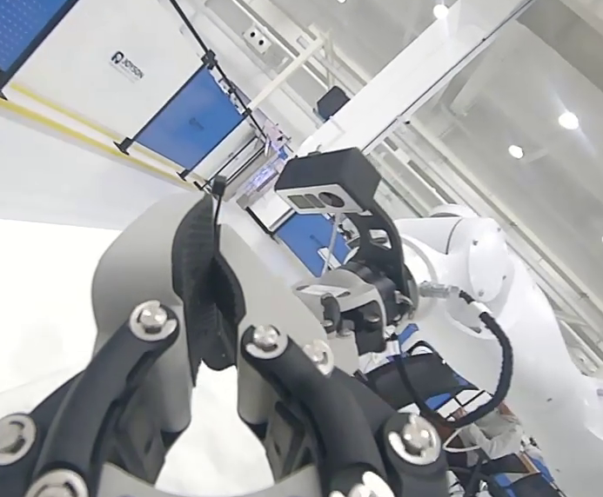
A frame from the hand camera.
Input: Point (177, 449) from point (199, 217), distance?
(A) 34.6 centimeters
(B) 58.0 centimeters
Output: A
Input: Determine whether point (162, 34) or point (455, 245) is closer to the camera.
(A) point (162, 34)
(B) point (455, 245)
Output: B
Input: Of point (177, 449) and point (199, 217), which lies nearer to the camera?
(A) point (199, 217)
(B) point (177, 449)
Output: A
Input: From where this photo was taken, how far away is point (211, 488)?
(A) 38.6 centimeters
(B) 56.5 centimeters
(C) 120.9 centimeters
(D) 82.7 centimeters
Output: A
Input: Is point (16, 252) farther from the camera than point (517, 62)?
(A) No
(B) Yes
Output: A
